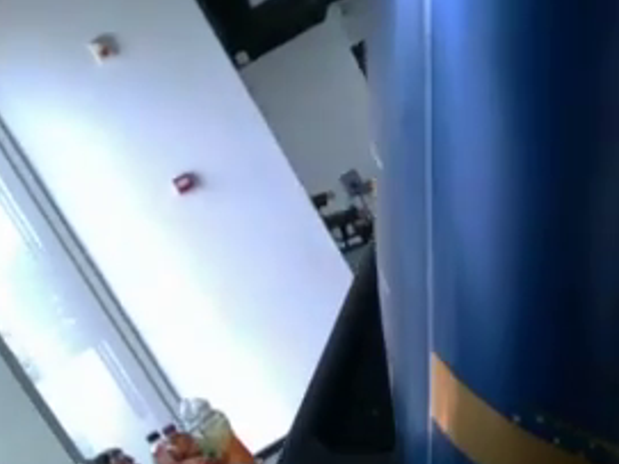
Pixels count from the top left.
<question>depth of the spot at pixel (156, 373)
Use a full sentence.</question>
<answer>Relative to the camera, the spot at pixel (156, 373) sits at a depth of 3.92 m.</answer>
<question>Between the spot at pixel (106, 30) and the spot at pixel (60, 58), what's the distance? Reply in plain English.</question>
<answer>Straight-line distance, the spot at pixel (106, 30) to the spot at pixel (60, 58): 0.25 m.</answer>
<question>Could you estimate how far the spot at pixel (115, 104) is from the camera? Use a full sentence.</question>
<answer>The distance between the lens and the spot at pixel (115, 104) is 3.83 m.</answer>
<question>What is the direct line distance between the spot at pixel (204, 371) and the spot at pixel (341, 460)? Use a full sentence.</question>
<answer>The actual distance between the spot at pixel (204, 371) and the spot at pixel (341, 460) is close to 3.97 m.</answer>
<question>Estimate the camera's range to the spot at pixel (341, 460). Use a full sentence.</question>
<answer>From the viewpoint of this photo, the spot at pixel (341, 460) is 0.08 m away.</answer>
